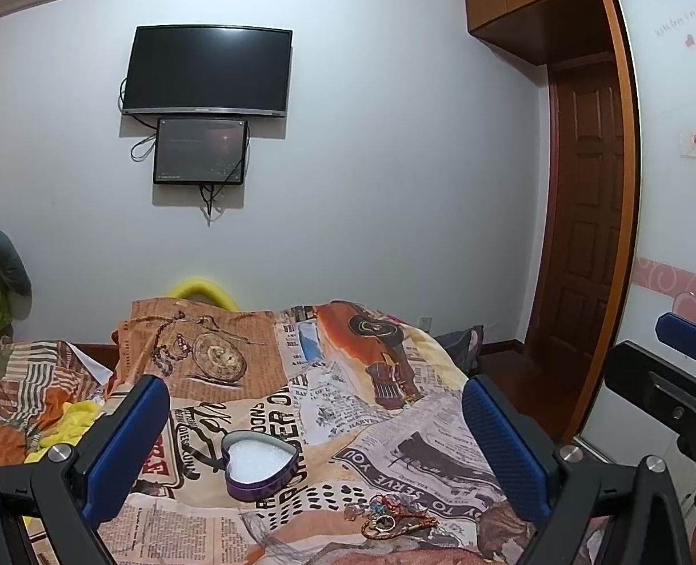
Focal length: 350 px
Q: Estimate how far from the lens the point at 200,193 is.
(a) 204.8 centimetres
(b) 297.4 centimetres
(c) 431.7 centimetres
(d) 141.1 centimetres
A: d
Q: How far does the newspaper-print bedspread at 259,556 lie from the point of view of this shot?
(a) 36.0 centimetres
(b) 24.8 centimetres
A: b
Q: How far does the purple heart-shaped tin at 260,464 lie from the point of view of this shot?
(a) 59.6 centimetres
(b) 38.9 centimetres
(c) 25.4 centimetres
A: b
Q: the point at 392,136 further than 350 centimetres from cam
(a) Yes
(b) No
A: b
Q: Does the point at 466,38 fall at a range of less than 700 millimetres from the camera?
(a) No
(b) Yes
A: a
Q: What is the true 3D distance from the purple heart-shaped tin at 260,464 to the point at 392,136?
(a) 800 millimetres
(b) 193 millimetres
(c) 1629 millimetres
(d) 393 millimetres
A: c
